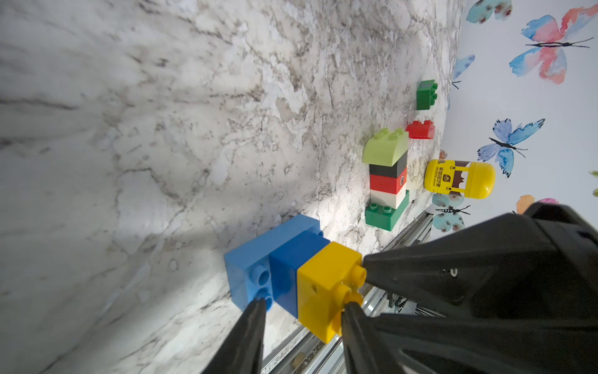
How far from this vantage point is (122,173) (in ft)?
0.255

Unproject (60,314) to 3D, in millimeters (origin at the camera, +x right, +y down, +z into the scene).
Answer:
(-83, 40, 71)

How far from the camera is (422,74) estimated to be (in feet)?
1.160

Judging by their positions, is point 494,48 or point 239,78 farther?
point 494,48

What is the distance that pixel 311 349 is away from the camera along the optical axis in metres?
0.224

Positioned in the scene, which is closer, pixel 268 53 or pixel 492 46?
pixel 268 53

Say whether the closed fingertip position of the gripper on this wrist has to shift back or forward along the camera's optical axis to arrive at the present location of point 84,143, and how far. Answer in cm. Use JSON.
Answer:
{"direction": "back", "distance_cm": 2.6}

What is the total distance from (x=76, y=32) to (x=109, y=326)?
9.7cm

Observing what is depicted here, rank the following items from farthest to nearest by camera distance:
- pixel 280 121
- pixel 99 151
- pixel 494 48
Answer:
1. pixel 494 48
2. pixel 280 121
3. pixel 99 151

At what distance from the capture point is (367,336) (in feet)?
0.224

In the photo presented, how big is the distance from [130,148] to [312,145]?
110 millimetres

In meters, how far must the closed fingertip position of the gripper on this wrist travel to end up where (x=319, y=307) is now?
0.008

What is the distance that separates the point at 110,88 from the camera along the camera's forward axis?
72 millimetres

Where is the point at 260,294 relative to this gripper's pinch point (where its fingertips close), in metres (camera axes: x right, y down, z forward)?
(-0.022, 0.002, 0.018)

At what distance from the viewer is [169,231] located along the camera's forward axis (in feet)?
0.307

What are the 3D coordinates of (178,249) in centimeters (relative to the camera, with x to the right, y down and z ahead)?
(-5.7, 2.6, 9.8)

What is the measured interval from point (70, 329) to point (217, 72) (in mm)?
109

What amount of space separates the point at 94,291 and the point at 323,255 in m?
0.094

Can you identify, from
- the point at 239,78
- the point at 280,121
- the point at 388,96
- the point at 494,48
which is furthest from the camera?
the point at 494,48

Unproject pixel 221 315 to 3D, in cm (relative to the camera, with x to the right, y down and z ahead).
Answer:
(-4.7, 6.8, 12.2)

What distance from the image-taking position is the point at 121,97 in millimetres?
74

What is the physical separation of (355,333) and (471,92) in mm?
758

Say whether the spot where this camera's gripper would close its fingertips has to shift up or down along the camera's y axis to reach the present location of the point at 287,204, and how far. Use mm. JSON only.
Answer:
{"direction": "up", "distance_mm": 41}

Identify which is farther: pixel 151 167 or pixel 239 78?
pixel 239 78

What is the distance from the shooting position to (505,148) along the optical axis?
0.559 metres

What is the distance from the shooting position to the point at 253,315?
0.267 feet

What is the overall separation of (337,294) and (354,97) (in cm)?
16.5
